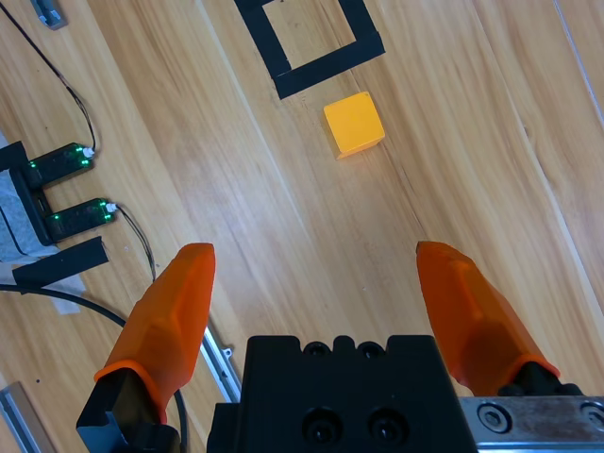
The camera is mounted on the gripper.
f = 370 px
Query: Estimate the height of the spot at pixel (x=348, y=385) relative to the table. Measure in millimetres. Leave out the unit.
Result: 264
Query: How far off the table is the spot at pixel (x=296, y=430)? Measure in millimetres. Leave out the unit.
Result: 273
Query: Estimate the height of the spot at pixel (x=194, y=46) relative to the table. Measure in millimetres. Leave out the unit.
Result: 0
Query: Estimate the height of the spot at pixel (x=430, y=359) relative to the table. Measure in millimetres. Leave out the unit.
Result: 259
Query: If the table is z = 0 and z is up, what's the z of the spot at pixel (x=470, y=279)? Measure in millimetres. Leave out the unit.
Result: 220
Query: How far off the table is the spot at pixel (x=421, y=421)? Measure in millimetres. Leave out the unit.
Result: 271
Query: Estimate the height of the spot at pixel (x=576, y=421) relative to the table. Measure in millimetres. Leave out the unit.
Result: 263
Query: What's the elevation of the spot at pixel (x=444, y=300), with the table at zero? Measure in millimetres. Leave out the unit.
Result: 211
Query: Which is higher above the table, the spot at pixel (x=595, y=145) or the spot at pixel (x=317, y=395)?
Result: spot at pixel (x=317, y=395)
